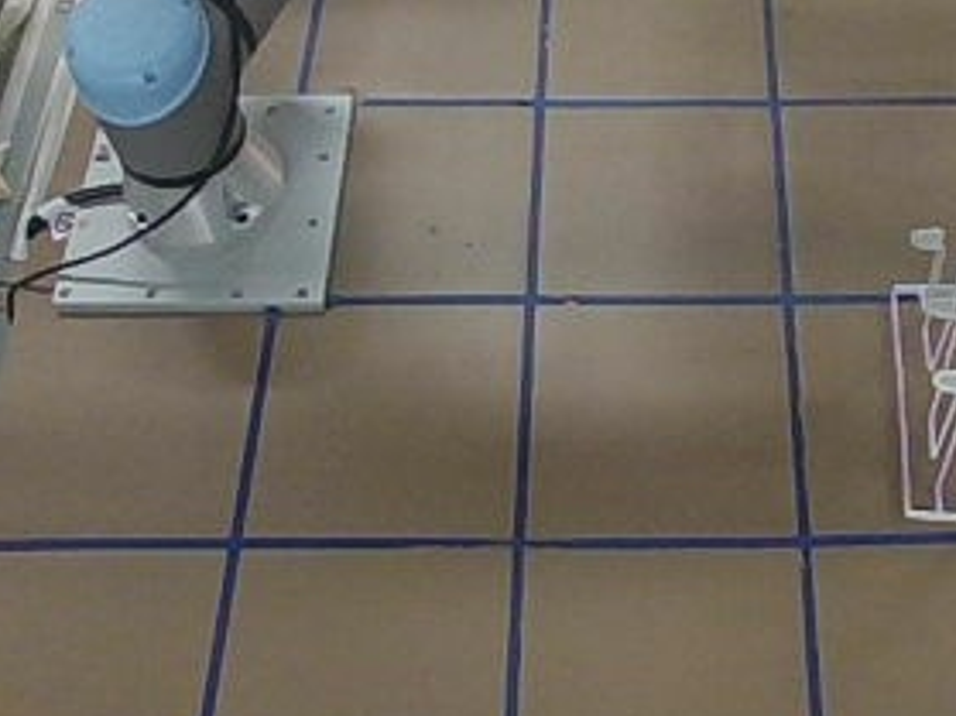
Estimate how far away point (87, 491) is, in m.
1.088
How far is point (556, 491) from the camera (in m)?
1.088
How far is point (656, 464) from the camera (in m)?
1.099
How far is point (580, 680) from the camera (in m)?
1.006
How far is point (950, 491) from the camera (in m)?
1.081
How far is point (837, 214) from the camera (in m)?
1.228
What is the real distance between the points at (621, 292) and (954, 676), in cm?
45.1
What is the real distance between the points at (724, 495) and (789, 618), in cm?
12.1
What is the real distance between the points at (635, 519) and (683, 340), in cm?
18.0
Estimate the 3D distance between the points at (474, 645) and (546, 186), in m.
0.464
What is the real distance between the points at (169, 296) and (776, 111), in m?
0.620
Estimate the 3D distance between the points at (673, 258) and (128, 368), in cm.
51.1
